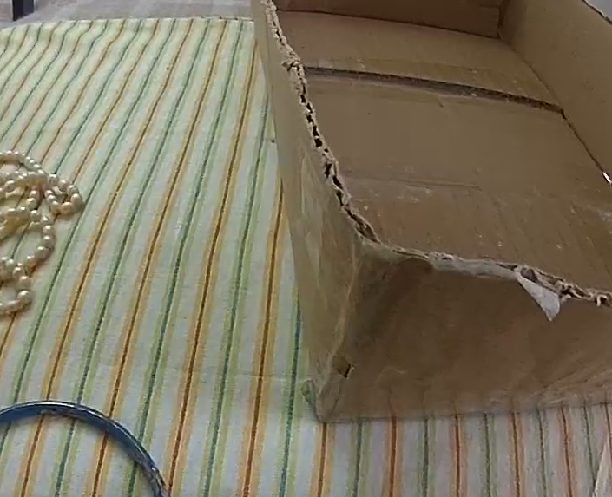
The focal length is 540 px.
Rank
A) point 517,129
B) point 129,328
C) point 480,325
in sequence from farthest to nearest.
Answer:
point 517,129 → point 129,328 → point 480,325

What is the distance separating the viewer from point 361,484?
120 millimetres

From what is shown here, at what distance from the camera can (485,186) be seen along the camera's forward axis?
7.70 inches

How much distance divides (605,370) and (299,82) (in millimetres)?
96

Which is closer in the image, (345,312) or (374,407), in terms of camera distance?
(345,312)

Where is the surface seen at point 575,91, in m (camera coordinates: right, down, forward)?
(0.142, -0.089, 0.248)

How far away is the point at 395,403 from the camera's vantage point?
12.4 centimetres

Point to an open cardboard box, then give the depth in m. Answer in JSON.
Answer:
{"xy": [519, 322], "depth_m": 0.093}

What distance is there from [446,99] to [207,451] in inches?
7.46

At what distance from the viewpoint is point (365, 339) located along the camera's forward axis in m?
0.101

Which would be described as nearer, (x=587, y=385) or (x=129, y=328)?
(x=587, y=385)

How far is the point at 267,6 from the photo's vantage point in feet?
0.492

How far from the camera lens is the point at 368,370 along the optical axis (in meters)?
0.110

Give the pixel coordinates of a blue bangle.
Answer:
[33, 419]

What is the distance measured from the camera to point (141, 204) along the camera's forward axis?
173mm

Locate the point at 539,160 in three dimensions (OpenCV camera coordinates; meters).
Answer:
(0.103, -0.043, 0.219)

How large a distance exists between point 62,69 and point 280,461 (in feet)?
0.701

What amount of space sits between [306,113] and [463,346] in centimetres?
5.5

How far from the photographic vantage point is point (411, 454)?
0.127 meters
